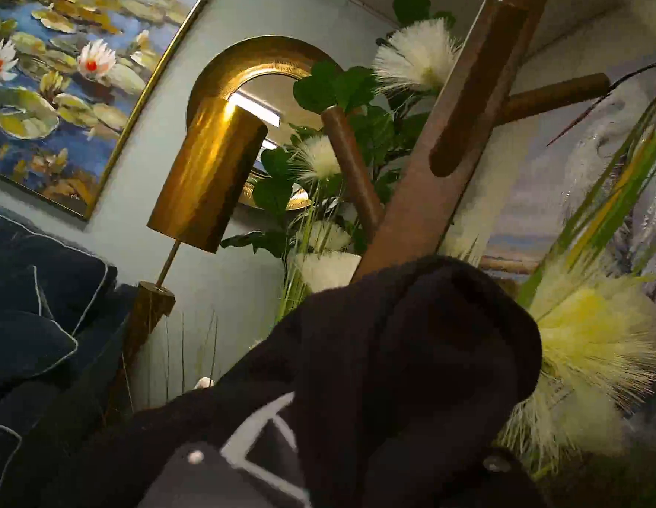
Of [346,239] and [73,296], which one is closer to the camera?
[346,239]

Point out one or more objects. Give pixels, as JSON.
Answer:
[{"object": "jacket", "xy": [364, 361]}]

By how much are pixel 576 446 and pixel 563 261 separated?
0.362 metres

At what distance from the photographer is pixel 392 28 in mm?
1693

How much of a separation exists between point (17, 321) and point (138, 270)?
624 millimetres

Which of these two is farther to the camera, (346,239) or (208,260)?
(208,260)

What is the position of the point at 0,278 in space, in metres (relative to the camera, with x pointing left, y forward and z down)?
(1.056, 1.035, 0.061)

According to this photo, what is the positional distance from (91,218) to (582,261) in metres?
1.722

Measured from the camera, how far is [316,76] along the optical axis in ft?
3.804

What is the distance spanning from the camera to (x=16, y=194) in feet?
4.628

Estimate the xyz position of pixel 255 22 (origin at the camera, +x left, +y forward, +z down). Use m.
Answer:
(0.324, 1.567, -1.024)

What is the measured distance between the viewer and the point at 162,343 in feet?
5.159

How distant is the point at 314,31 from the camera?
5.317ft

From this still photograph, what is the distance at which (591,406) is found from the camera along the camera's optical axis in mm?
420

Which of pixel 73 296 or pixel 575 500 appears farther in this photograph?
pixel 73 296

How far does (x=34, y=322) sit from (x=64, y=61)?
1.135m

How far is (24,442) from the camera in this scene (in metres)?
0.662

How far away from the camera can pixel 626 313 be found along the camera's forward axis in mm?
195
